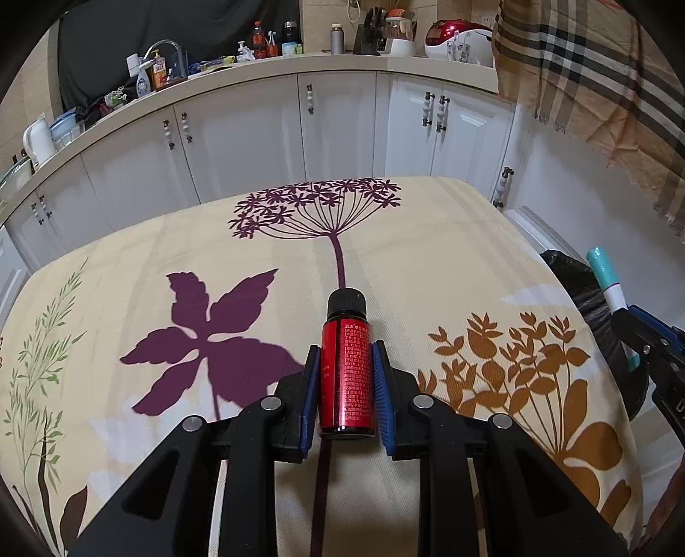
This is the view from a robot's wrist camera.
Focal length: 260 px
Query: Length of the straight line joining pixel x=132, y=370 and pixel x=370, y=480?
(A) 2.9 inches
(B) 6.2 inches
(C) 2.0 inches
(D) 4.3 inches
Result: B
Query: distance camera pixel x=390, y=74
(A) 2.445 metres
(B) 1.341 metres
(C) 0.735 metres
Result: C
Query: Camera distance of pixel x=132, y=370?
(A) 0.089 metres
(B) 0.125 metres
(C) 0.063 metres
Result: B
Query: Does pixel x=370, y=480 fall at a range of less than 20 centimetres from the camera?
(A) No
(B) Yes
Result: B
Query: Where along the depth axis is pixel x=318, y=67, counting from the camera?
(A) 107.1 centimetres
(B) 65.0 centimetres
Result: B
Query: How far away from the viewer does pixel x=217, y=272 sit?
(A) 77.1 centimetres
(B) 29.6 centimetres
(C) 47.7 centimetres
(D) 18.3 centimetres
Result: D
